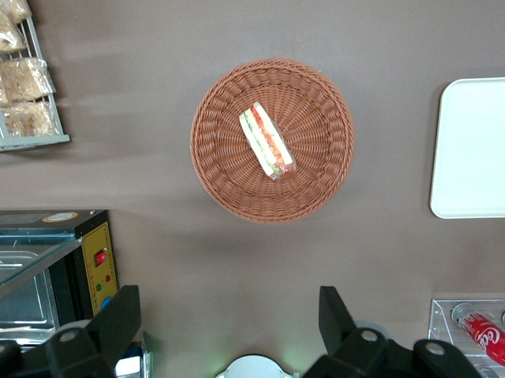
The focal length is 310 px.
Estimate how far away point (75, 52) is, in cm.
58.2
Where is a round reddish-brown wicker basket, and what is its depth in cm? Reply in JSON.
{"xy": [221, 180], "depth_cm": 59.9}
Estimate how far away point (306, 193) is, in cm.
59.5
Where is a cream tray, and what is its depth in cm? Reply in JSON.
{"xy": [473, 150], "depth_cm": 58.5}
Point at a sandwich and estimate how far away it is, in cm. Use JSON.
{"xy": [267, 142], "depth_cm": 50.3}
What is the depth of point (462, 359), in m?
0.092
